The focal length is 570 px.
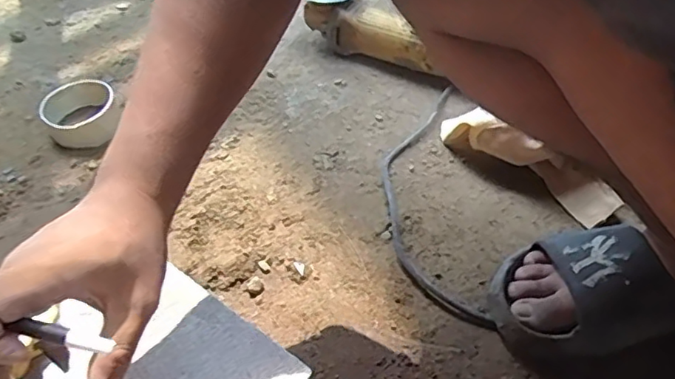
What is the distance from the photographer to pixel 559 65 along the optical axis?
358mm

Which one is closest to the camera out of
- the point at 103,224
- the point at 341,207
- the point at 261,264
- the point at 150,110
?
the point at 103,224

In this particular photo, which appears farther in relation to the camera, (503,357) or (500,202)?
(500,202)

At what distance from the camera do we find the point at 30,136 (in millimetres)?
713

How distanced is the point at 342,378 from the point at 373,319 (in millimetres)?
69

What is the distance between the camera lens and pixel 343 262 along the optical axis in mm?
598

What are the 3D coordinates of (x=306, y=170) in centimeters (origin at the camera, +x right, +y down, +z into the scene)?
(-3.8, -2.3, 69.2)

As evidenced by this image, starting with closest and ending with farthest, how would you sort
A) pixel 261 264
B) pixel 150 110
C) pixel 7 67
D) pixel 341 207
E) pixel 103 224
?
pixel 103 224 → pixel 150 110 → pixel 261 264 → pixel 341 207 → pixel 7 67

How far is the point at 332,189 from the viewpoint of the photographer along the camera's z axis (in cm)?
67.2

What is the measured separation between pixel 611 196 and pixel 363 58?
39.0 centimetres

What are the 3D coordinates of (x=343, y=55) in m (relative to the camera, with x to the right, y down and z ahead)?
(0.008, -0.198, 0.857)

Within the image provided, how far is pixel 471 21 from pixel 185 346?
0.311 metres

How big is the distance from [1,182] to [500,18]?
0.582m

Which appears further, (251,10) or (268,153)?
(268,153)

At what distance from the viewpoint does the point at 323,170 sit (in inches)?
27.28

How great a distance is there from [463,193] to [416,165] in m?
0.067

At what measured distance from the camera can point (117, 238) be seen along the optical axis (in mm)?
322

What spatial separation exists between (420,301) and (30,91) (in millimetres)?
597

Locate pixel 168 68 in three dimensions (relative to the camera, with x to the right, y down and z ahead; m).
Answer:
(-0.107, -0.077, 0.364)

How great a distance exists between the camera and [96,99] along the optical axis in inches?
29.74

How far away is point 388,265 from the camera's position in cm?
59.7

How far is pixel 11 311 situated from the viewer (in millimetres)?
276

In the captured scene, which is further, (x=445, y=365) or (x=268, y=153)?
(x=268, y=153)
